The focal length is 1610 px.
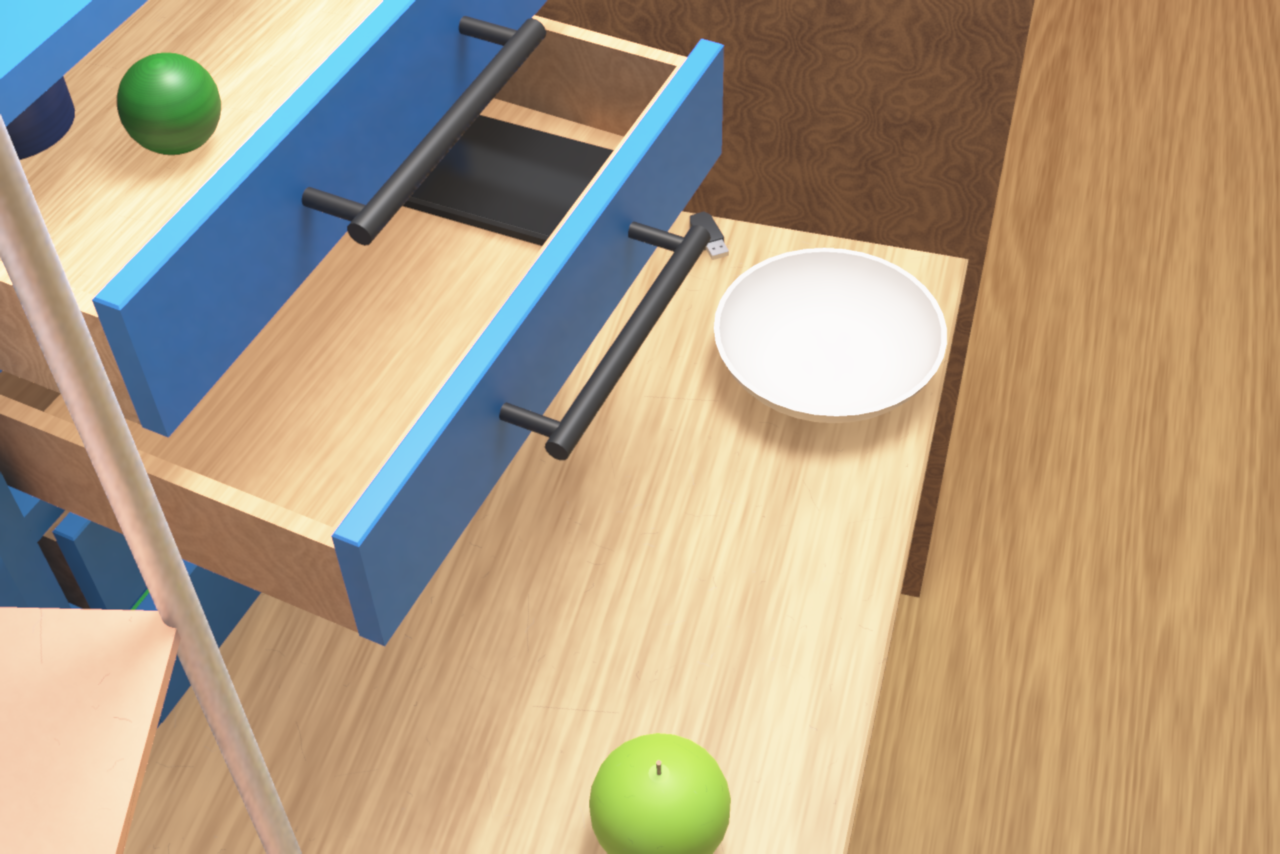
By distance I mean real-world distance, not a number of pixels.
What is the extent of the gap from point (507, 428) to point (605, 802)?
193 millimetres

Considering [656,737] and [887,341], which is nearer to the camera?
[656,737]

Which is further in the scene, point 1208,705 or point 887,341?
point 1208,705

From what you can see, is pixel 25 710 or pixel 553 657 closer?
pixel 25 710

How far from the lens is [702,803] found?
74.9 centimetres

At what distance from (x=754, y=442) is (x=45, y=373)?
0.46 metres

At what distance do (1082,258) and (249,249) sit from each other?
1759mm

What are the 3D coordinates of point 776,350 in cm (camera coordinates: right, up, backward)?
(8.5, 4.8, -100.4)

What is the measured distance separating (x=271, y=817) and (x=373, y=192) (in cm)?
25.8

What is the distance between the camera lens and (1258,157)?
7.590 ft

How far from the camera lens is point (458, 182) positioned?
80.4 centimetres

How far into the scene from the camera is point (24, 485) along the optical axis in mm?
691

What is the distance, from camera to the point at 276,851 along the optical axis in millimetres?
667

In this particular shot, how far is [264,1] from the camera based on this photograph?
0.77 meters

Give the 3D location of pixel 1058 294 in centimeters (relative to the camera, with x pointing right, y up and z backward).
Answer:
(55.6, 17.6, -214.5)

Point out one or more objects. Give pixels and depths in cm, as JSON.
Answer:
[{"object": "ball", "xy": [168, 103], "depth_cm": 66.5}]

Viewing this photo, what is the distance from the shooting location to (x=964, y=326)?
1501 mm

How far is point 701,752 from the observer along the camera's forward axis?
0.77 metres
